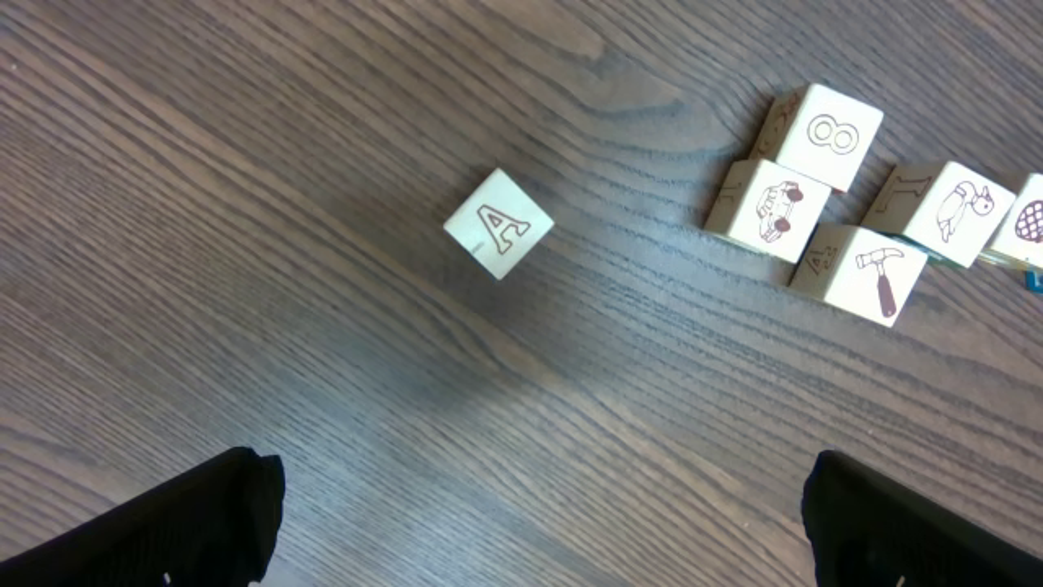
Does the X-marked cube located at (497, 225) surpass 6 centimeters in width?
No
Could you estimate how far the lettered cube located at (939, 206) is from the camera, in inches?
8 inches or so.
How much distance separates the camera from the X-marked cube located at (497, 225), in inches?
Maybe 8 inches.
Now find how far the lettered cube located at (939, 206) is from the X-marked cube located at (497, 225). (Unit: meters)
Roughly 0.16 meters.
